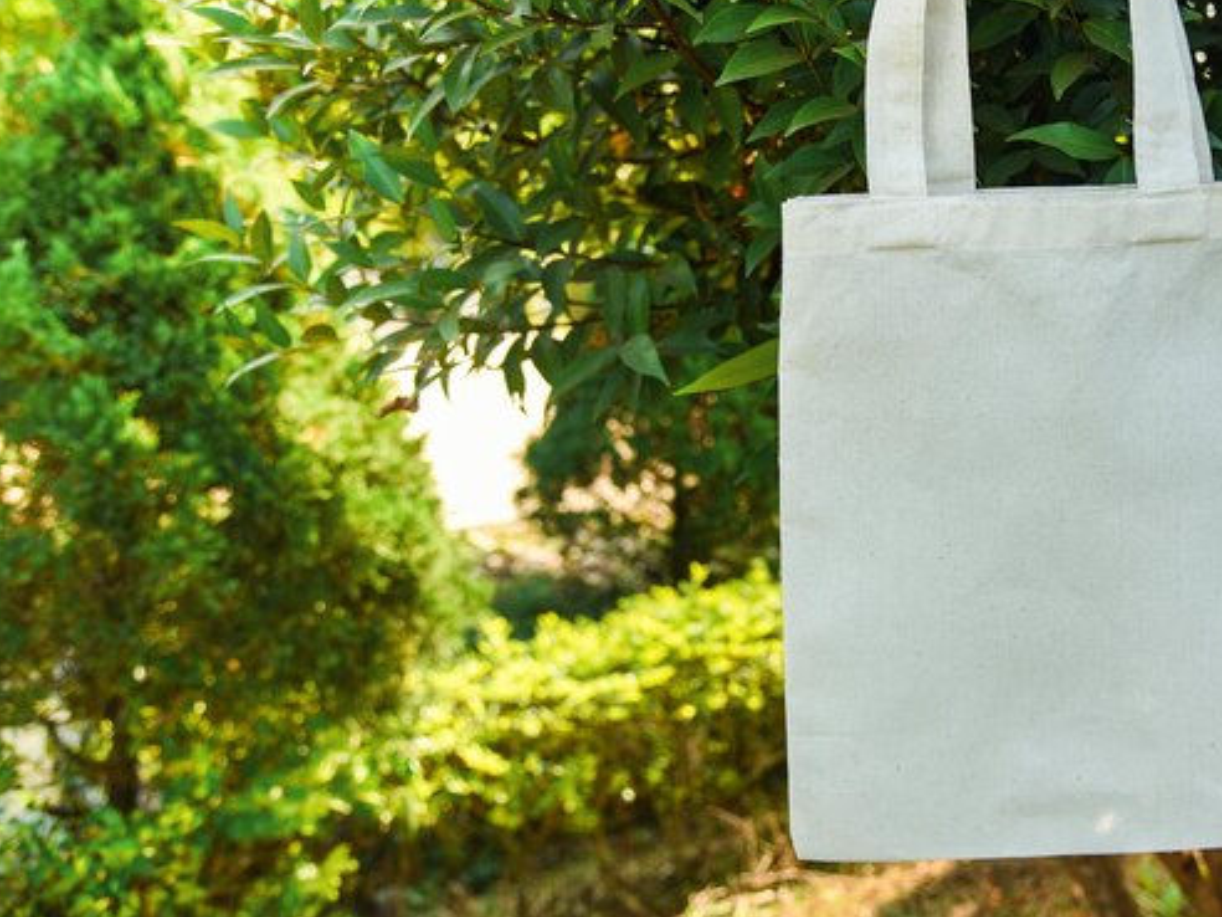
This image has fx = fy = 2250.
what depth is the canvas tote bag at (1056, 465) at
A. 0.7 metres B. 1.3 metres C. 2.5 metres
B
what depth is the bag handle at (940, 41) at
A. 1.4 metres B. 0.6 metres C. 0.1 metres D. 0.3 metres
A
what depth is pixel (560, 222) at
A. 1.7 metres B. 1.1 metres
A
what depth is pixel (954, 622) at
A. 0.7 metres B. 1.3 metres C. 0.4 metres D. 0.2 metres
B
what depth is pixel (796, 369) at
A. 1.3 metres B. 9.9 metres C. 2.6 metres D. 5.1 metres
A
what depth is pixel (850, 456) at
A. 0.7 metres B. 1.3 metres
B
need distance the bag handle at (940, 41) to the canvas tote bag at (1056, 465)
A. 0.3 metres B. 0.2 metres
A
